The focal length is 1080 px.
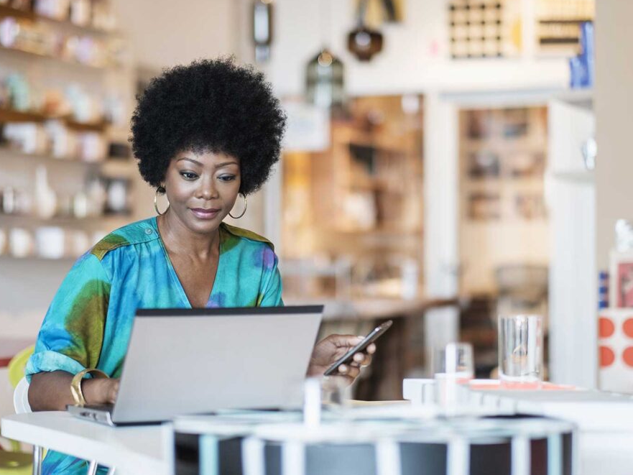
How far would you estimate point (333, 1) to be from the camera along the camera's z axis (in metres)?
7.15

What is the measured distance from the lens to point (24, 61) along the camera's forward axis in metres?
5.55

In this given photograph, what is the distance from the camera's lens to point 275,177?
7402 mm

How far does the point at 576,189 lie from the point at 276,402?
409cm

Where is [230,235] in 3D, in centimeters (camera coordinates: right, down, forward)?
(-19, 0, 239)

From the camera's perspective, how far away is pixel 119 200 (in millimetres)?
6162

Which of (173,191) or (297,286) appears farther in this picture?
(297,286)

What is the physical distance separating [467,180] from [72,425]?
9.09 meters

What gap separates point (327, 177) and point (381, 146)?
1.10m

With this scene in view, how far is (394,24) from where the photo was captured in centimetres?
702

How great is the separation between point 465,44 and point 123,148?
227 cm

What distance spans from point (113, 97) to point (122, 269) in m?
4.16

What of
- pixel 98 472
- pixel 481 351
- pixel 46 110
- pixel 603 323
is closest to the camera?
pixel 98 472

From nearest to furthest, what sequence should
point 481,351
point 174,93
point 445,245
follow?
1. point 174,93
2. point 445,245
3. point 481,351

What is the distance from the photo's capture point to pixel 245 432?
1.27 m

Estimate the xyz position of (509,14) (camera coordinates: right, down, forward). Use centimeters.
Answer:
(120, -139, 676)

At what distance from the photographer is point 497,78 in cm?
678

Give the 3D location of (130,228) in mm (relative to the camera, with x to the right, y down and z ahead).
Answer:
(-383, -18, 2219)

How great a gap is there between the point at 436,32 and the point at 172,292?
505 cm

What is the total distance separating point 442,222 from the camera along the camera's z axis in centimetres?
703

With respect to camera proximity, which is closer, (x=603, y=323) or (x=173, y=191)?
(x=173, y=191)

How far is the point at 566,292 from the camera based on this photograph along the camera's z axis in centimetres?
561

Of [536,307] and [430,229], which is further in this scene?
[536,307]
